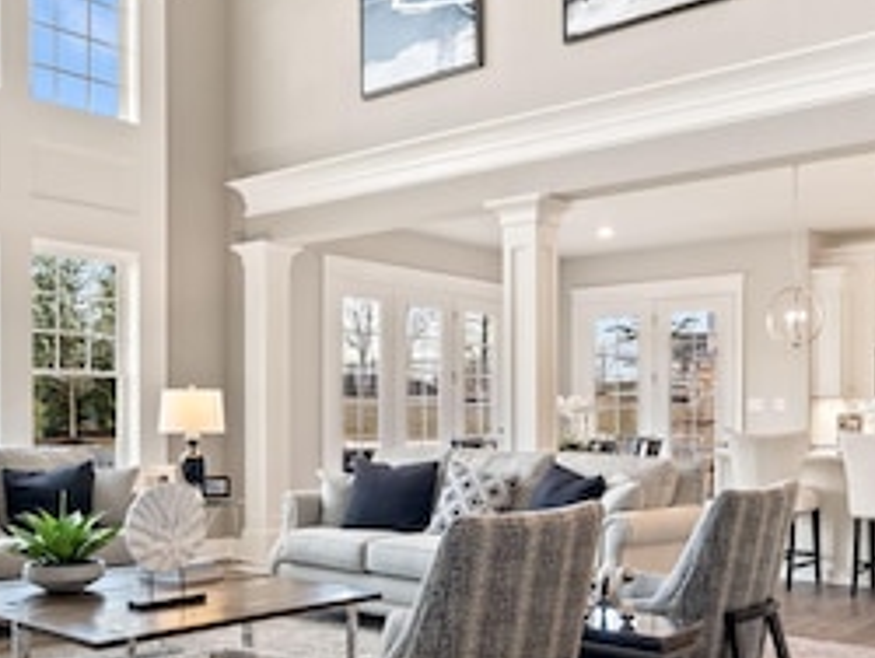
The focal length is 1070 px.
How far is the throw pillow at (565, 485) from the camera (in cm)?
506.4
